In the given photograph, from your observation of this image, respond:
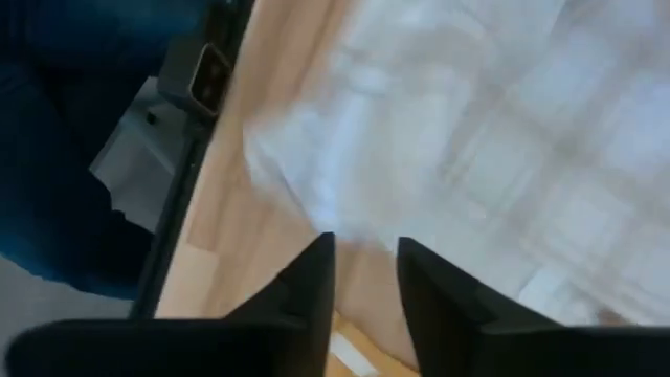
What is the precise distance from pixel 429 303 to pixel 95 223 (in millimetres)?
702

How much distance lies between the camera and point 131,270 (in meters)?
0.66

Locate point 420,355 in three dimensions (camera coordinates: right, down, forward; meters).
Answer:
(0.021, 0.040, 0.083)

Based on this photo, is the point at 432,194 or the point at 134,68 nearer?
the point at 432,194

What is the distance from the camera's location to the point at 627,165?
0.26m

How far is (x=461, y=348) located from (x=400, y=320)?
0.20 m

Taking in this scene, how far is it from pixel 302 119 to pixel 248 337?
0.25m

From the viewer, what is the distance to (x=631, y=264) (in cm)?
25.1

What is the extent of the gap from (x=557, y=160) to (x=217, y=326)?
0.29 meters

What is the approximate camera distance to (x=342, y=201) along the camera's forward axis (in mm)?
262

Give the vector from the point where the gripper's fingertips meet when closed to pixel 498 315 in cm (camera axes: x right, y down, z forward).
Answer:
(1.9, 0.4, -4.9)

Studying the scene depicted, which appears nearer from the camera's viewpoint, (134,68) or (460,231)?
(460,231)

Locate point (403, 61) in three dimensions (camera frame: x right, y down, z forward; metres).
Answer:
(0.055, -0.103, 0.270)

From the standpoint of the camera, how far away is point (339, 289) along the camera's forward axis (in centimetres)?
25.7

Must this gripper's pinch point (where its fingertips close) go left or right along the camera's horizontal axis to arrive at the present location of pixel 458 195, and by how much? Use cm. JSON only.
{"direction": "right", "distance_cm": 8.2}

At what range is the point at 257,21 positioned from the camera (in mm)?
283

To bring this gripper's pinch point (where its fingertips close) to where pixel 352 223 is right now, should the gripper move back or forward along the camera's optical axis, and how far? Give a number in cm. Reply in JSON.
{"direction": "forward", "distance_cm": 15.1}

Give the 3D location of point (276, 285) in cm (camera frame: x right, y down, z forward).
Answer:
(-1.2, 2.0, 7.1)

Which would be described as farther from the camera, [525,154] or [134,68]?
[134,68]

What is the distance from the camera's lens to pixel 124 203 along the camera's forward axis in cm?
104.6

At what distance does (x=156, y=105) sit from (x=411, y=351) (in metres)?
1.09

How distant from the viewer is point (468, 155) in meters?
0.26

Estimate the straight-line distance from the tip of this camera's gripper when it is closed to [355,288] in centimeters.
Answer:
15.8

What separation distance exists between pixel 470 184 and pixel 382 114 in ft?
0.28

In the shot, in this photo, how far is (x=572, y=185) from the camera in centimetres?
25.9
